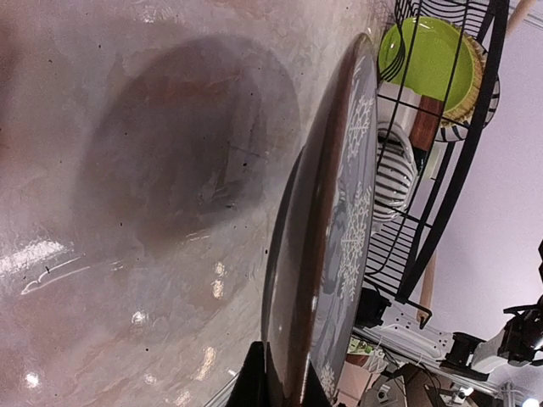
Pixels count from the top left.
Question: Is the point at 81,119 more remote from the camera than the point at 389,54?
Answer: Nope

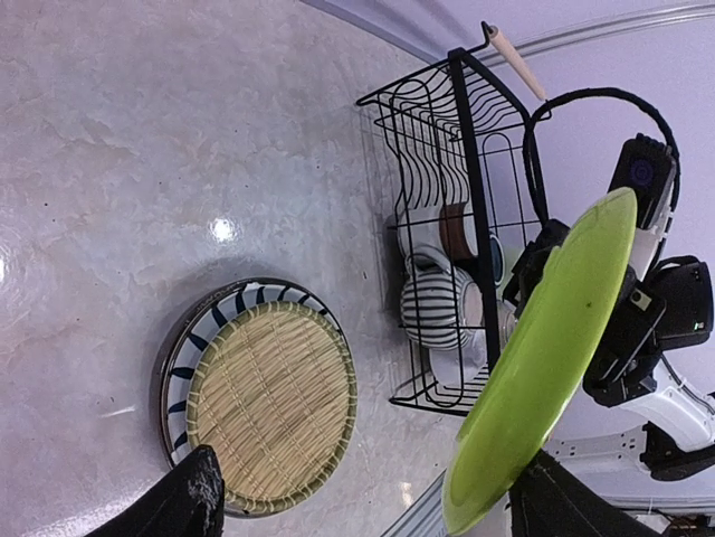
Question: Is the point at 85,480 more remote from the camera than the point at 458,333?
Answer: Nope

